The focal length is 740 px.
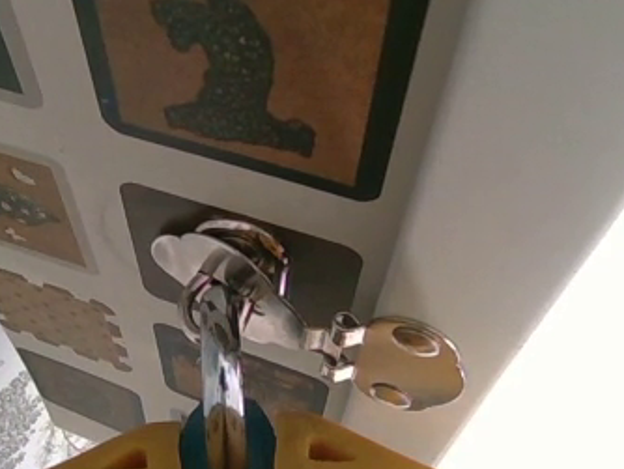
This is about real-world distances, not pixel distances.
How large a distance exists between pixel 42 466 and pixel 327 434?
0.21 metres

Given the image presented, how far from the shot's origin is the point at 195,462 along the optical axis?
0.08 metres

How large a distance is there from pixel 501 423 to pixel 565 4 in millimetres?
796

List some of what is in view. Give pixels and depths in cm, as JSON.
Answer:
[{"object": "spare key", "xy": [400, 363], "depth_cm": 9.1}]

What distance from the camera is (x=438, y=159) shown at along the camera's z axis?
61 mm

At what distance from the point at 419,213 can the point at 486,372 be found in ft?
0.09

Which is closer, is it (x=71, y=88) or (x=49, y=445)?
(x=71, y=88)

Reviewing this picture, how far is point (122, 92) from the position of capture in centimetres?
6.7

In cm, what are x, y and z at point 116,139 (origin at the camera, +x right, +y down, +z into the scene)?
(-2.0, -1.0, 7.4)

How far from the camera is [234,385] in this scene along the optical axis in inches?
3.17

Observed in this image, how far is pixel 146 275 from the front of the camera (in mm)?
97

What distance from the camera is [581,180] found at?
5.9 centimetres

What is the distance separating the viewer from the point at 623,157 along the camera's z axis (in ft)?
0.18

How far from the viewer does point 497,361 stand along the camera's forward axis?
85 millimetres

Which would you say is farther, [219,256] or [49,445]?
[49,445]

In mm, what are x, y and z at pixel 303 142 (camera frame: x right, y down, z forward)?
(-1, -8, 65)

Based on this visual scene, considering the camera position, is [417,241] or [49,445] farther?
[49,445]

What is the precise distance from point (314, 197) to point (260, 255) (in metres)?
0.01
